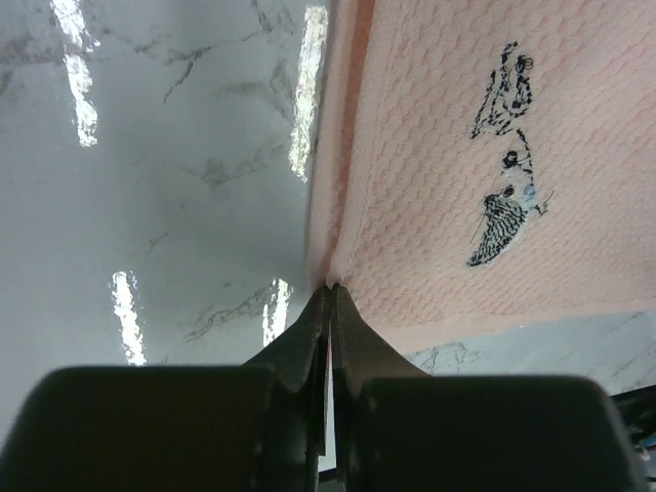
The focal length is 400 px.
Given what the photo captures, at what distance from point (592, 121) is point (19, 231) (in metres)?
0.177

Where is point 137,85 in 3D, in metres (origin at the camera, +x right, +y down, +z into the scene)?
(-0.045, -0.037, 0.092)

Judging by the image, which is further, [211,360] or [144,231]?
[211,360]

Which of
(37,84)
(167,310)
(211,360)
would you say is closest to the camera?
(37,84)

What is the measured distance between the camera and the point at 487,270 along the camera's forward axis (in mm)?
164

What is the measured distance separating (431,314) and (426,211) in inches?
2.12

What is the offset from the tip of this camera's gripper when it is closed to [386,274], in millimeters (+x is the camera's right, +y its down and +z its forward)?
(21, -9, 1)

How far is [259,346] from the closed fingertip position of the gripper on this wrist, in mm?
37

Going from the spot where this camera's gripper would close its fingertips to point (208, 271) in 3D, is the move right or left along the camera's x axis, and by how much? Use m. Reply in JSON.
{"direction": "left", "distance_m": 0.039}

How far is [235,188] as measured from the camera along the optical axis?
0.115 metres

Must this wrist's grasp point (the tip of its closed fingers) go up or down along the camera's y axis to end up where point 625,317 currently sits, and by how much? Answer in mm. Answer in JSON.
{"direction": "down", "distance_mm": 26}

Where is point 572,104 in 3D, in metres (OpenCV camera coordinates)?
(0.077, -0.047, 0.129)

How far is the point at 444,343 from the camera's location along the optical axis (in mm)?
202

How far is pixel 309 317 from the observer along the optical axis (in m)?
0.112

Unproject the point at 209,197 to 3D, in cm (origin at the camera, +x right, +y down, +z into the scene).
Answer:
(-3.5, -1.4, 11.4)

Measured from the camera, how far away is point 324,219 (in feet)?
0.430

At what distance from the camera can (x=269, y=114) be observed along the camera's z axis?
10.5 centimetres

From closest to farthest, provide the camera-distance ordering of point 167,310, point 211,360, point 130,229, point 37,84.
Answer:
point 37,84 < point 130,229 < point 167,310 < point 211,360

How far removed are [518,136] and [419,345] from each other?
104mm

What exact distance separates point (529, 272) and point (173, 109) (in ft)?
0.500

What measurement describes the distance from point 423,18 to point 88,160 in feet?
0.299

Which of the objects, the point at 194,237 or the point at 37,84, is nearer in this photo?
the point at 37,84

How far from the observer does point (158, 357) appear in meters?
0.146

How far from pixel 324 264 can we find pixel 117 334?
2.90 inches

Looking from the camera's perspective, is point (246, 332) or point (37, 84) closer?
point (37, 84)

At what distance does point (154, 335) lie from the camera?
13.9 centimetres

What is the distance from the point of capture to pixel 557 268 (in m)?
0.179
